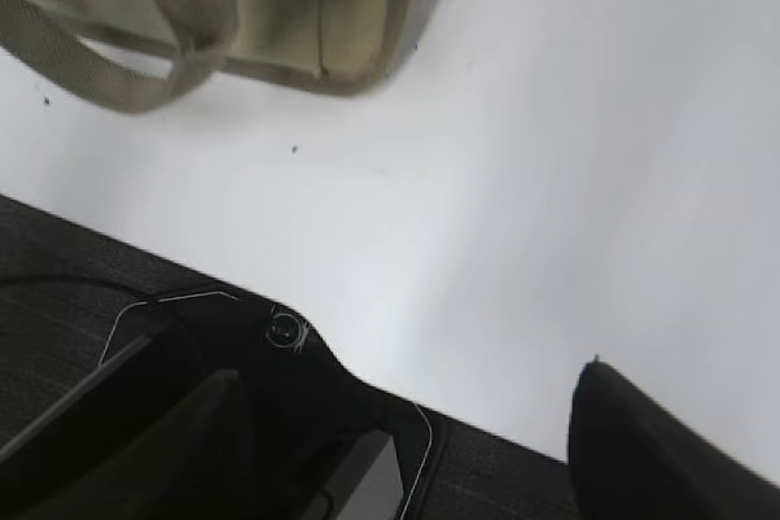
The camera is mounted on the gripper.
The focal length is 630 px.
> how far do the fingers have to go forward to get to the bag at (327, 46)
25.1 cm
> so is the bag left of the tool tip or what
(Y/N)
Y
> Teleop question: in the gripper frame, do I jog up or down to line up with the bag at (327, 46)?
up
